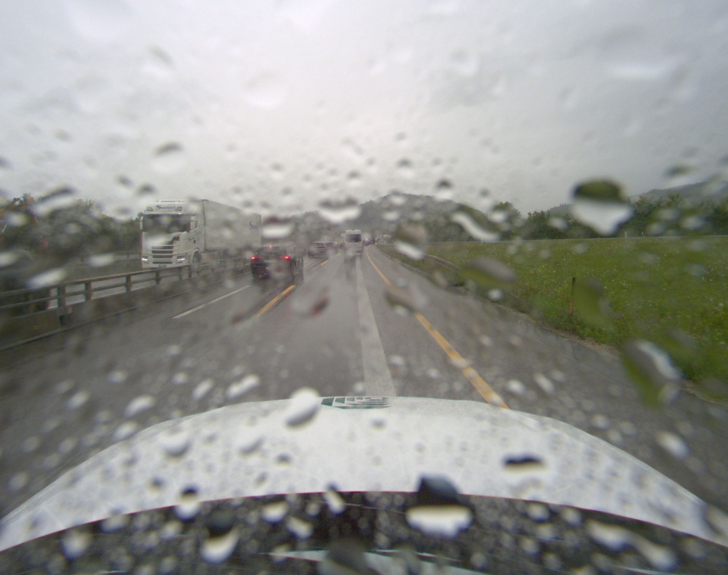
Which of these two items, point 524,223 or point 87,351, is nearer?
point 87,351

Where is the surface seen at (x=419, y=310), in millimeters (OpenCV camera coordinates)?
(1184, 453, 9101)

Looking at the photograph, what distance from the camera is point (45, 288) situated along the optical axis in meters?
6.96

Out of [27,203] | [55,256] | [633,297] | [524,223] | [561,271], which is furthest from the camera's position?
[524,223]

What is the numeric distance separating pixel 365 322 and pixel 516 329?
260 cm

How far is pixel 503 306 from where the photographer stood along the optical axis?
31.7 ft

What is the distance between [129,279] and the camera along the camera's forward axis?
9.63 m

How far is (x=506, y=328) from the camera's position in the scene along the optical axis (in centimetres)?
720

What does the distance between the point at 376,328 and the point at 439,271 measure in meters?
11.4

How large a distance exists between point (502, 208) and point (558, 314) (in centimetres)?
6928

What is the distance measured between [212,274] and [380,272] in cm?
756

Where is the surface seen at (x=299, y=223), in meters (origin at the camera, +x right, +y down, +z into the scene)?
(-2.53, -2.51, 16.04)

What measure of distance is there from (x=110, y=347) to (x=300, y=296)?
28.5ft

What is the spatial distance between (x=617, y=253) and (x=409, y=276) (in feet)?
43.6

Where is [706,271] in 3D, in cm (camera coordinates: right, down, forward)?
(1095, -55, 1370)

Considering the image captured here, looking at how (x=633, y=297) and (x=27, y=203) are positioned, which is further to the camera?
(x=27, y=203)

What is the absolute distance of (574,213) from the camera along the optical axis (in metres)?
60.9

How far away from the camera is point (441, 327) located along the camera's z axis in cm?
733

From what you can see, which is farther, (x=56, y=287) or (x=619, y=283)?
(x=619, y=283)

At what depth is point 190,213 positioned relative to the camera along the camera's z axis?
22006 mm

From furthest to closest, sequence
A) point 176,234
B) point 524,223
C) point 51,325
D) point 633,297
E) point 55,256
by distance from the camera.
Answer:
point 524,223 > point 176,234 > point 633,297 > point 55,256 > point 51,325

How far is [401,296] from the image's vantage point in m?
10.9

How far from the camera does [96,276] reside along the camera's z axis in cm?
819
